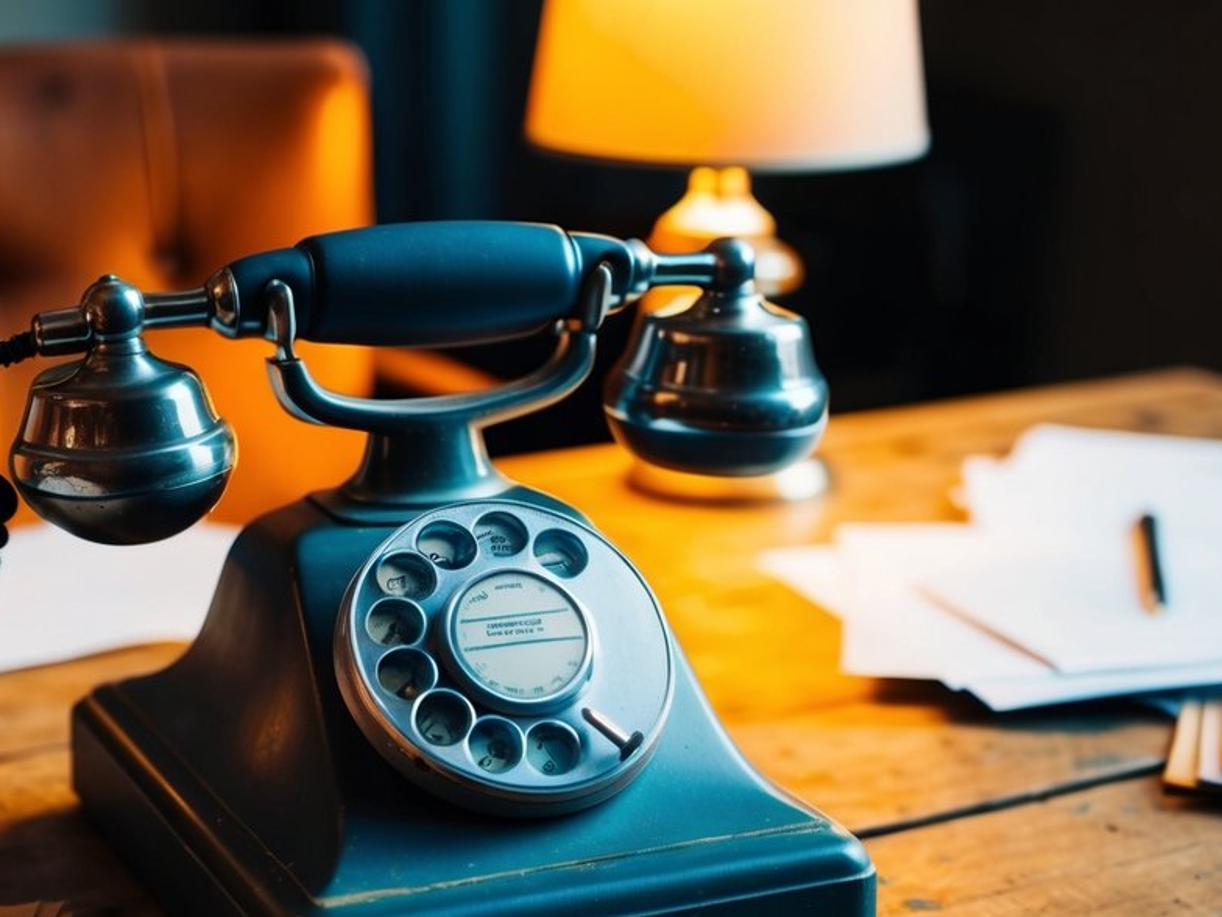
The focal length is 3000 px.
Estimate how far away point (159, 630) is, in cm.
115.1
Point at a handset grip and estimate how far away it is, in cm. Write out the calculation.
Position in the image: (424, 283)
Endpoints: (212, 298), (647, 267)
Apparent span = sqrt((647 - 212)^2 + (298 - 267)^2) = 436 px
Actual span: about 12.8 cm
Depth = focal length * actual span / apparent span = 3000 * 12.8 / 436 = 88.1 cm
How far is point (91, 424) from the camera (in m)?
0.845
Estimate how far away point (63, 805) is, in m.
0.996
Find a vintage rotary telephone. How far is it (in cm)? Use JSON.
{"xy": [407, 654], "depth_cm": 85.5}
